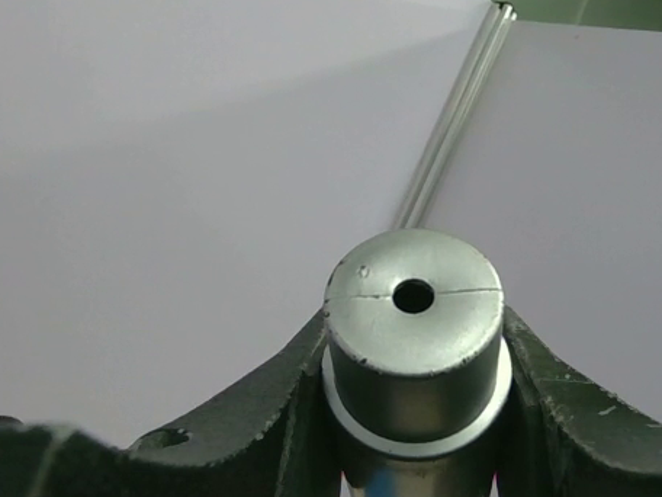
**Taking 200 cm as the threshold, is the spot at pixel (516,70) beyond it from the camera? (yes/no)**
no

**What distance is the spot at pixel (118,406) from the camera at?**
around 71.7 cm

**If I'm looking through this camera, how far away is the spot at pixel (182,60)?**
around 64.9 cm

**Tell me how far into the scene the spot at pixel (473,430) sits, measured from the camera.**
around 10.1 cm

**So how far away from us is the spot at pixel (350,393) in this picture?**
around 9.9 cm

**What's the distance to the spot at pixel (643,407) from the camera position?**
around 67.1 cm

**Checking: how far is the spot at pixel (376,188) from my camera right now?**
around 90.8 cm

**how far apart the spot at pixel (350,393) and the spot at pixel (118,406)**
around 67.6 cm

